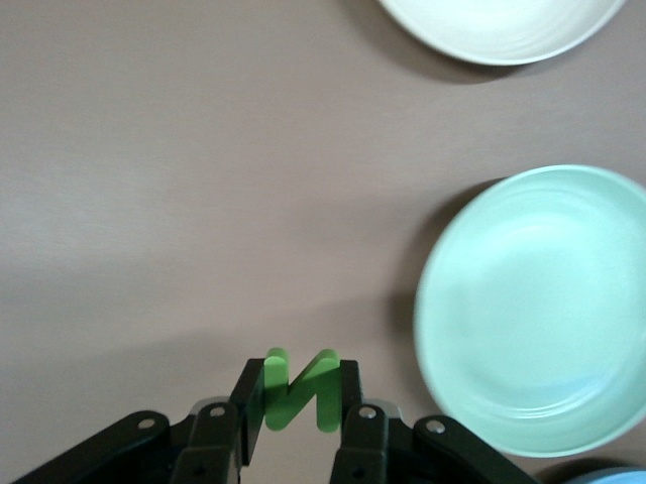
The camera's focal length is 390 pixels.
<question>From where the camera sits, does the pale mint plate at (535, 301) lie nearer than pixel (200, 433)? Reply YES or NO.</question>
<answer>NO</answer>
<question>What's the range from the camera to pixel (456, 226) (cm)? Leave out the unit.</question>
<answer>24.5</answer>
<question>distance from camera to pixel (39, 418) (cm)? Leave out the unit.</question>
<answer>24.9</answer>
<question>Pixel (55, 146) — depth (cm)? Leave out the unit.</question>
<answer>23.7</answer>
